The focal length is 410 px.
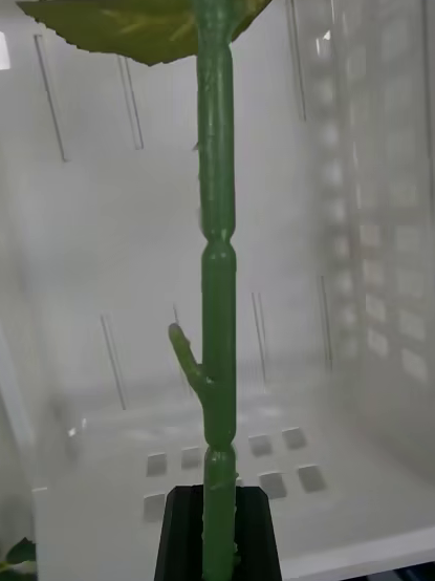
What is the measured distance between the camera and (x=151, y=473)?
28.1cm

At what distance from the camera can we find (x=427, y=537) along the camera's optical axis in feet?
0.720

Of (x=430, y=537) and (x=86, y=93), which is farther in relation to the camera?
(x=86, y=93)

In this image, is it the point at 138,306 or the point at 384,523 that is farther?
the point at 138,306

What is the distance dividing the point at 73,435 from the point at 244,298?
0.162 m

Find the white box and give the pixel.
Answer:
(384,218)

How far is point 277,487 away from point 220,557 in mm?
199

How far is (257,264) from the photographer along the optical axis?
0.289m

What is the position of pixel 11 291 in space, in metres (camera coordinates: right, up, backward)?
(-0.139, 0.000, -0.273)

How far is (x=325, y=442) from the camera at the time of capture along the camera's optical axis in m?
0.285

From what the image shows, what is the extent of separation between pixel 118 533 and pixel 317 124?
0.932 ft

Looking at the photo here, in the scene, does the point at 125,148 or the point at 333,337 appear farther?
the point at 333,337

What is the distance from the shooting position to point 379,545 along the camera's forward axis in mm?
216

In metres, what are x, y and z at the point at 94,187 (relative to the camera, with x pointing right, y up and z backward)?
(-0.080, 0.067, -0.266)

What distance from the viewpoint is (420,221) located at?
0.737 feet

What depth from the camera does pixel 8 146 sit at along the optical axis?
256 millimetres

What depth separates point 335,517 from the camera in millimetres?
230

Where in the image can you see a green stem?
[216, 272]

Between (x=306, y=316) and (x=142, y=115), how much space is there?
176 millimetres
